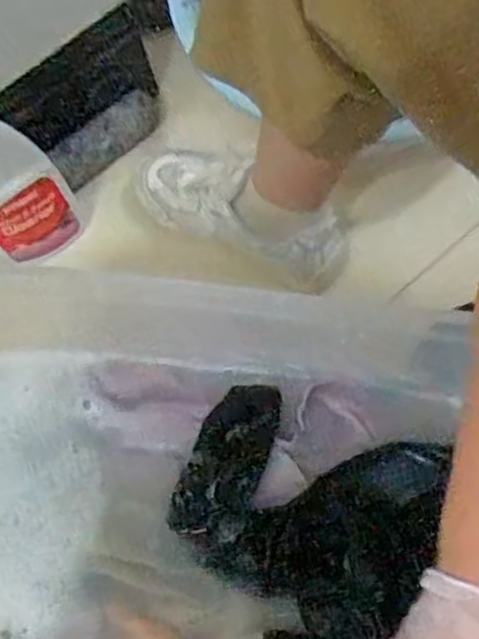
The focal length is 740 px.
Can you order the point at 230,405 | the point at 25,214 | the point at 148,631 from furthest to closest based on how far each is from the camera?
the point at 25,214 > the point at 230,405 > the point at 148,631

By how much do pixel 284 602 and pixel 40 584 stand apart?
0.540ft

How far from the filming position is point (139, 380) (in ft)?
1.755

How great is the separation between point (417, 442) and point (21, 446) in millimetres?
277

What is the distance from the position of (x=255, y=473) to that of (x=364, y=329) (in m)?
0.127

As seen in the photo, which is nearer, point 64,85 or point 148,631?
point 148,631

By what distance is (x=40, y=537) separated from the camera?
0.503 meters

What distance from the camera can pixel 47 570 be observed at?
494 mm

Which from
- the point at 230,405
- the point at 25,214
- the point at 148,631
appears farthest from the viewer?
the point at 25,214

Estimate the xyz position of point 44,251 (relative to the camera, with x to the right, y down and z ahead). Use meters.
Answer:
(-0.203, -0.069, 0.805)

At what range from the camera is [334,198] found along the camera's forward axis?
69.7 centimetres

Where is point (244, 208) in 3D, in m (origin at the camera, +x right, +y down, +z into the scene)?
(0.006, -0.101, 0.710)

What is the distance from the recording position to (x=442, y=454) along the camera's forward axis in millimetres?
490

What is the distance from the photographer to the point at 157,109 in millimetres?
859

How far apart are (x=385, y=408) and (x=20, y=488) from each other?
25.9 cm

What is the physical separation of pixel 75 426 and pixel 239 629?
182mm

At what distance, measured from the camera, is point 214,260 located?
82.5cm

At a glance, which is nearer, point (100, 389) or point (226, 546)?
point (226, 546)

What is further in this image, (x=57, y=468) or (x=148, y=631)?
(x=57, y=468)

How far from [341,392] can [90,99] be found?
0.459m

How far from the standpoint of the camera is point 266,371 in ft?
1.731

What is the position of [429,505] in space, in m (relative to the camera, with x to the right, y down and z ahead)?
(0.127, 0.124, 0.479)

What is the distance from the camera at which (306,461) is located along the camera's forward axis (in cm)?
50.5
